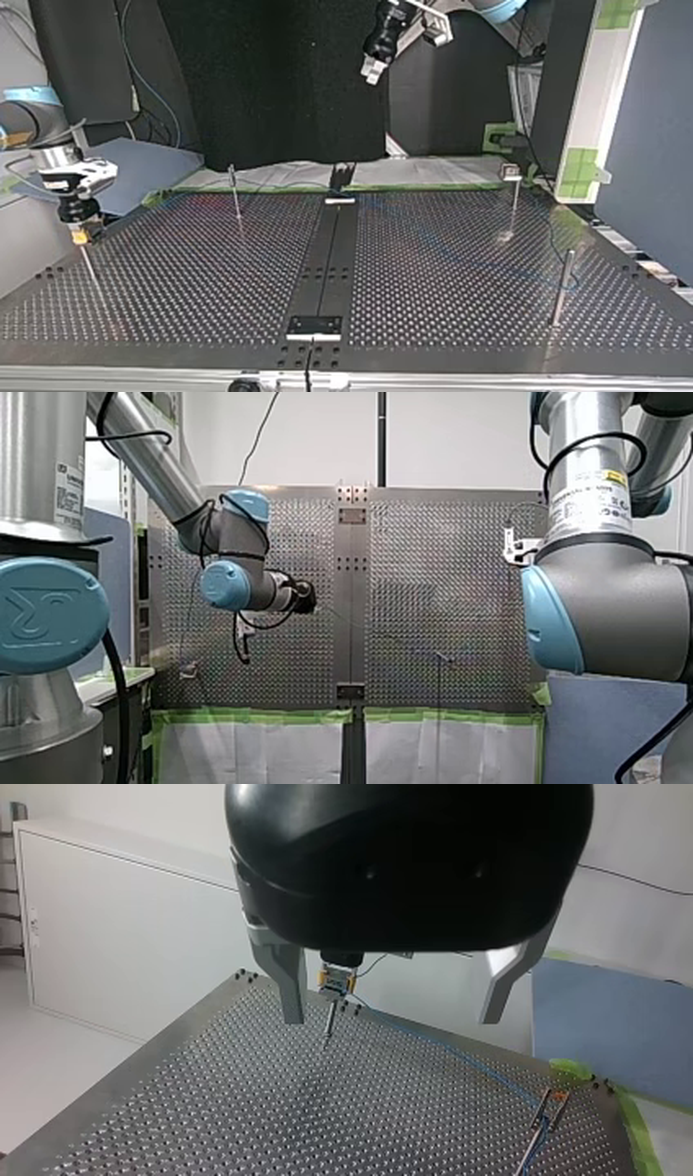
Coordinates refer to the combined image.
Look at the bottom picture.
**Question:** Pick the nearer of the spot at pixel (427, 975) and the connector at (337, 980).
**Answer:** the connector at (337, 980)

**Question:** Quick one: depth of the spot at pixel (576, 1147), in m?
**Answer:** about 0.807 meters

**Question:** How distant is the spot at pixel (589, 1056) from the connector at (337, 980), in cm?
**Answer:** about 65.1 centimeters

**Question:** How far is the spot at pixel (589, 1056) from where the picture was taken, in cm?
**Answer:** about 112.5 centimeters

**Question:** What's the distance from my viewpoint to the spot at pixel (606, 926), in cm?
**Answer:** about 154.9 centimeters

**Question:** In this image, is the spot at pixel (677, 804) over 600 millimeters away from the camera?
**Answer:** yes

